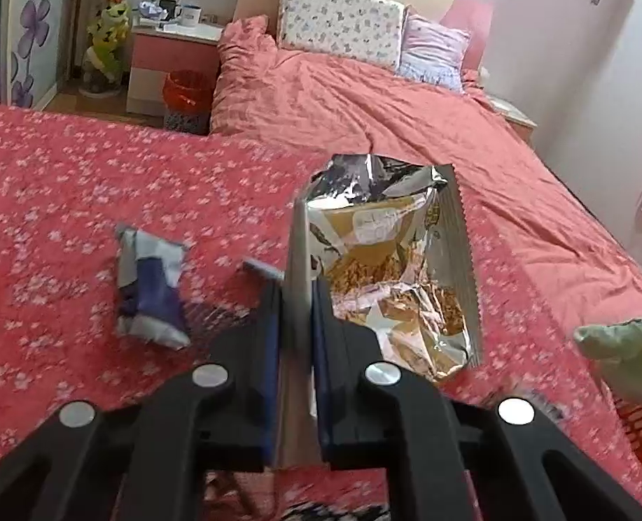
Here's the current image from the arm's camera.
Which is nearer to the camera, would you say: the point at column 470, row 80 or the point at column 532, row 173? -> point at column 532, row 173
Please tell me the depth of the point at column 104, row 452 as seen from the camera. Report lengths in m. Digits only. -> 0.07
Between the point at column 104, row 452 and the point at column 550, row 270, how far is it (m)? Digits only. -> 1.14
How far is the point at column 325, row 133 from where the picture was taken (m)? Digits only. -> 1.21
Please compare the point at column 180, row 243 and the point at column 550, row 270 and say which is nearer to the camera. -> point at column 180, row 243
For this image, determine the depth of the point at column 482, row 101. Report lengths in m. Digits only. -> 2.08
